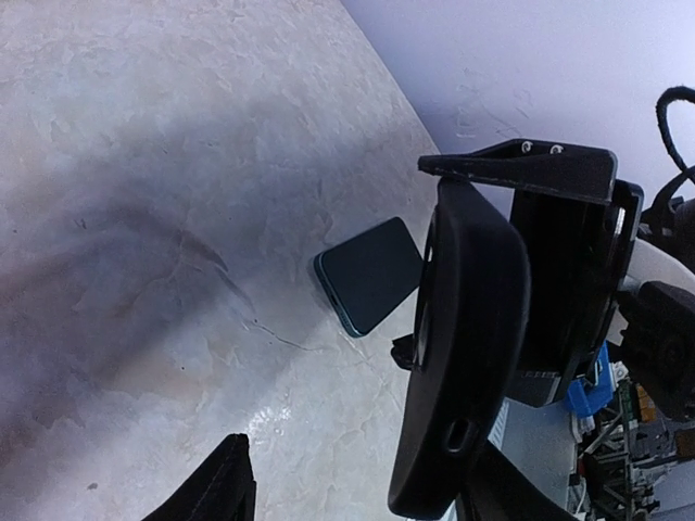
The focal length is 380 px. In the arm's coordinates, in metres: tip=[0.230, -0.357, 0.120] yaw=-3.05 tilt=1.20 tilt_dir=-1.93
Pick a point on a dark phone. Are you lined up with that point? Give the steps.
Dark phone: at (367, 274)
Spot straight below the gripper: (181, 449)
Error right in the image ≈ 0.137 m
Error up in the image ≈ 0.148 m
Image right, in the arm's axes = (cos(yaw), sin(yaw)) = (cos(-3.05), sin(-3.05)) = (-0.996, -0.091)
Image up, in the arm's axes = (-sin(yaw), cos(yaw)) = (0.091, -0.996)
Move = error right × image right + error up × image up = 0.137 × (-0.996, -0.091) + 0.148 × (0.091, -0.996) = (-0.123, -0.160) m
New position = tip + move = (0.230, -0.357) + (-0.123, -0.160) = (0.107, -0.517) m
Length of the move = √((-0.123)² + (-0.160)²) = 0.202 m
Lined up (within 0.02 m)? 0.202 ≥ 0.02, so no
